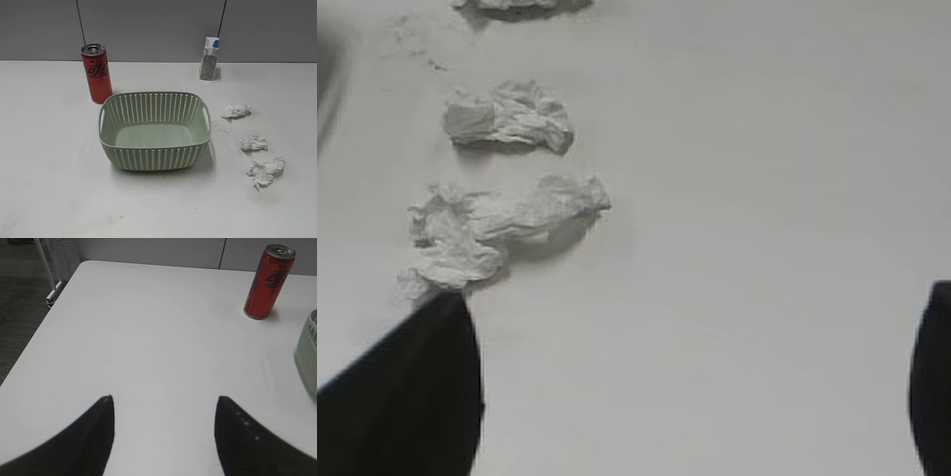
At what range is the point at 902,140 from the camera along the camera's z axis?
1.389 feet

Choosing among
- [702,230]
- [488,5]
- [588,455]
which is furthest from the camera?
[488,5]

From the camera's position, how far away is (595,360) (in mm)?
348

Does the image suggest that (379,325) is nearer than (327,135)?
Yes

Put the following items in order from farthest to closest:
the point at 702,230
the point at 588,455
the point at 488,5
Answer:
the point at 488,5
the point at 702,230
the point at 588,455

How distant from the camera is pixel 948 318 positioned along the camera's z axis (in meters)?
0.10

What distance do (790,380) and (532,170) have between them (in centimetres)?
15.8

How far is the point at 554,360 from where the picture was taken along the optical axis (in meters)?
0.35

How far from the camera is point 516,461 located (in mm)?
323

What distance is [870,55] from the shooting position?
1.516 ft

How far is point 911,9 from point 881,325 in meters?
0.23

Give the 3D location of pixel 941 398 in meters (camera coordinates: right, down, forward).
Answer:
(0.040, 0.021, 0.108)

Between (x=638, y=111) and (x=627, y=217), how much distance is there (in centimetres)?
6.9

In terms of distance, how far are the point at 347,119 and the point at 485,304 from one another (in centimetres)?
13.0

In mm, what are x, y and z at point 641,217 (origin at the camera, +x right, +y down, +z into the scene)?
(4, -10, 391)

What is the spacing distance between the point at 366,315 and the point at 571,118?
0.452 ft

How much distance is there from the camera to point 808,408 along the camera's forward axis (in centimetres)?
33.6

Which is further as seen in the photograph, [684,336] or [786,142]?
[786,142]

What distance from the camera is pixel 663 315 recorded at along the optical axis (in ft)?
1.18

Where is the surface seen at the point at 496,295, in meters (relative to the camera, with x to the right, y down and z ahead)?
(-0.058, 0.024, 0.365)

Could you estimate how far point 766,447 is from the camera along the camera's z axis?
0.33 m

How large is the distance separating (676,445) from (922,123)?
0.728 feet
